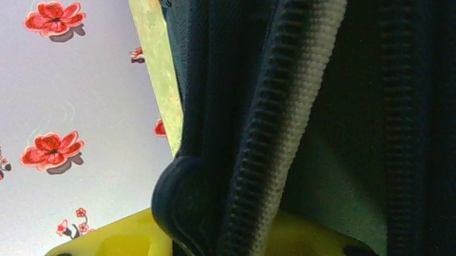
Say whether I should move up or down, in my camera's view, to point at the backpack at pixel (x=295, y=100).
up
The backpack at pixel (x=295, y=100), left or right of the fingertips, and how much (cm)?
right 1.5
depth from camera for the backpack at pixel (x=295, y=100)
Use cm. Number only.
5.4
